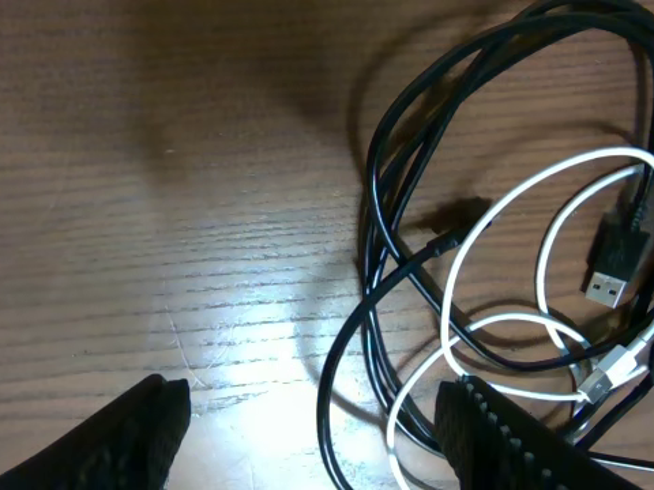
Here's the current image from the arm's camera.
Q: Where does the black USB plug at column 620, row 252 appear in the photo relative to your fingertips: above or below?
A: Above
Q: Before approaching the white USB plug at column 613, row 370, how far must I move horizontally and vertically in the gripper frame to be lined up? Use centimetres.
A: Right by 13.0 centimetres; down by 6.0 centimetres
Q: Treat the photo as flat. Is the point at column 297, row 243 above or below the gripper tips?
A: Above
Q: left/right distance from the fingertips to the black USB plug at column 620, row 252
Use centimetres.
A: Right by 12.7 centimetres
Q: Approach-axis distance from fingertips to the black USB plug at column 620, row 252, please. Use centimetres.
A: Around 9.1 centimetres
